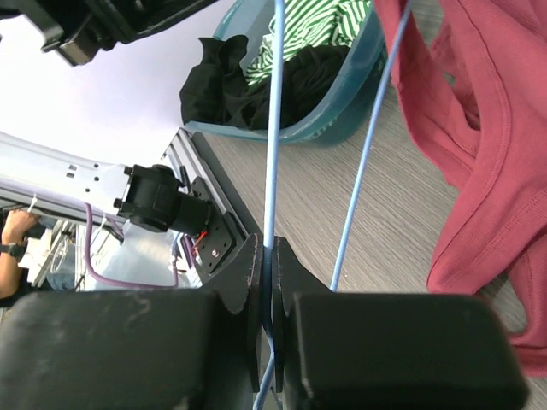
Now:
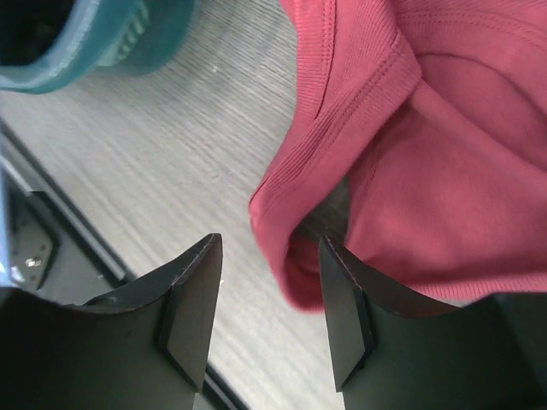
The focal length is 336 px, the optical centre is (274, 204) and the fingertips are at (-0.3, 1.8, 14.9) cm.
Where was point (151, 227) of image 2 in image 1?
[305, 237]
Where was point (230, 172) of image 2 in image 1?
[368, 206]
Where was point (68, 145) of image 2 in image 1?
[262, 185]
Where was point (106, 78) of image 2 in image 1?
[299, 148]
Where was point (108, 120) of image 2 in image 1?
[294, 171]
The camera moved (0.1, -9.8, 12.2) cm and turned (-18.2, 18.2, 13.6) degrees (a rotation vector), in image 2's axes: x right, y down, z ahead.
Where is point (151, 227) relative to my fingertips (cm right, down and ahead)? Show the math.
In image 1: (305, 237)
Lens distortion: small
Corrected for the turn = (305, 237) rotated by (18.2, -18.2, -13.6) degrees = (191, 133)
Parallax in y = 133 - 227 = -94 px
Pixels from centre = 133 - 204 = -71 px
Depth = (focal length * move down - pixels from centre * move ahead) / parallax = (336 * (-9.8) - (-71) * 12.2) / (-94) = (-3292.8 - (-866.2)) / (-94) = -2426.6 / (-94) = 25.8 cm
Right of the camera = (x - centre x) * depth / focal length = (151 - 274) * 25.8 / 336 = -9.4 cm
Down from the camera = (y - centre y) * depth / focal length = (227 - 204) * 25.8 / 336 = 1.8 cm
Offset = (right, down, depth) - fingertips = (-9.4, 1.8, 25.8) - (-0.3, 1.8, 14.9) = (-9.1, 0.0, 10.9) cm
Is that point where the fingertips would close? no
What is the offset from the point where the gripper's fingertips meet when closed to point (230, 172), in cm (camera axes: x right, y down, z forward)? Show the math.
In image 1: (368, 206)
Lens distortion: small
Corrected for the turn = (368, 206) rotated by (18.2, -18.2, -13.6) degrees = (246, 87)
Parallax in y = 87 - 172 = -85 px
Pixels from centre = 87 - 204 = -117 px
Depth = (focal length * move down - pixels from centre * move ahead) / parallax = (336 * (-9.8) - (-117) * 12.2) / (-85) = (-3292.8 - (-1427.4)) / (-85) = -1865.4 / (-85) = 21.9 cm
Right of the camera = (x - centre x) * depth / focal length = (230 - 274) * 21.9 / 336 = -2.9 cm
Down from the camera = (y - centre y) * depth / focal length = (172 - 204) * 21.9 / 336 = -2.1 cm
Offset = (right, down, depth) - fingertips = (-2.9, -2.1, 21.9) - (-0.3, 1.8, 14.9) = (-2.6, -3.9, 7.0) cm
Is that point where the fingertips would close? no
